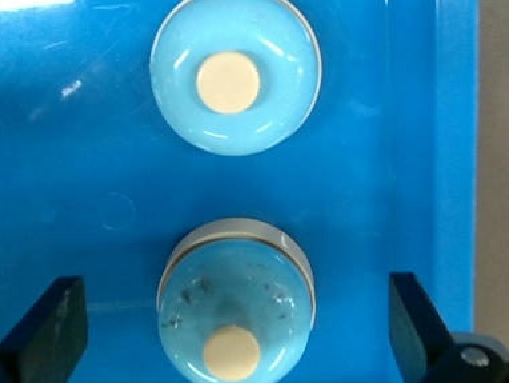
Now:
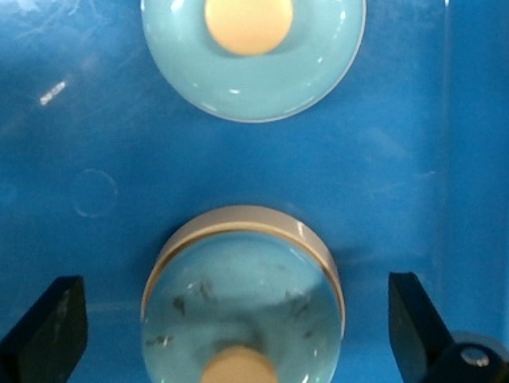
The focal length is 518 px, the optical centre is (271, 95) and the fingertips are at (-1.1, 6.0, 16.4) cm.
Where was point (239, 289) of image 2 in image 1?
[230, 283]
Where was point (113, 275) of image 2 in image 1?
[134, 274]
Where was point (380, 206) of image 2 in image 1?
[339, 214]
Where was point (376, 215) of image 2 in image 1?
[337, 222]
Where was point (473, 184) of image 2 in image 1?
[407, 198]
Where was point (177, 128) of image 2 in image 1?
[181, 158]
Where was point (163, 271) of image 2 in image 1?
[173, 270]
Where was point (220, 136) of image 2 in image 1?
[214, 164]
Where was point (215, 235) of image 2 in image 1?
[211, 242]
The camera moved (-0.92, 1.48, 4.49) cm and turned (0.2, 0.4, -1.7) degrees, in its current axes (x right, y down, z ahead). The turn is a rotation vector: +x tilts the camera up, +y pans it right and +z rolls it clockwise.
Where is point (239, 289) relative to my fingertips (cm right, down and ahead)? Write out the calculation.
Same point in image 1: (230, 283)
Lens distortion: small
Without the rotation = (230, 283) rotated by (-0.2, -0.4, 1.7) degrees = (221, 284)
Disparity in x = 221 - 239 = -18 px
Pixels from centre = 221 - 271 = -50 px
Depth = (focal length * move right - pixels from centre * move ahead) / disparity = (518 * (-0.92) - (-50) * 4.49) / (-18) = (-476.56 - (-224.5)) / (-18) = -252.06 / (-18) = 14.0 cm
Right of the camera = (x - centre x) * depth / focal length = (239 - 271) * 14.0 / 518 = -0.9 cm
Down from the camera = (y - centre y) * depth / focal length = (289 - 95) * 14.0 / 518 = 5.2 cm
Offset = (right, down, depth) - fingertips = (-0.9, 5.2, 14.0) - (-1.1, 6.0, 16.4) = (0.2, -0.8, -2.4) cm
Between the fingers? yes
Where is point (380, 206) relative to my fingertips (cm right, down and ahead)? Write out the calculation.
Same point in image 1: (339, 214)
Lens distortion: small
Without the rotation = (339, 214) rotated by (-0.2, -0.4, 1.7) degrees = (332, 218)
Disparity in x = 332 - 380 = -48 px
Pixels from centre = 332 - 271 = 61 px
Depth = (focal length * move right - pixels from centre * move ahead) / disparity = (518 * (-0.92) - 61 * 4.49) / (-48) = (-476.56 - 273.89) / (-48) = -750.45 / (-48) = 15.6 cm
Right of the camera = (x - centre x) * depth / focal length = (380 - 271) * 15.6 / 518 = 3.3 cm
Down from the camera = (y - centre y) * depth / focal length = (206 - 95) * 15.6 / 518 = 3.3 cm
Offset = (right, down, depth) - fingertips = (3.3, 3.3, 15.6) - (-1.1, 6.0, 16.4) = (4.4, -2.7, -0.8) cm
Between the fingers? no
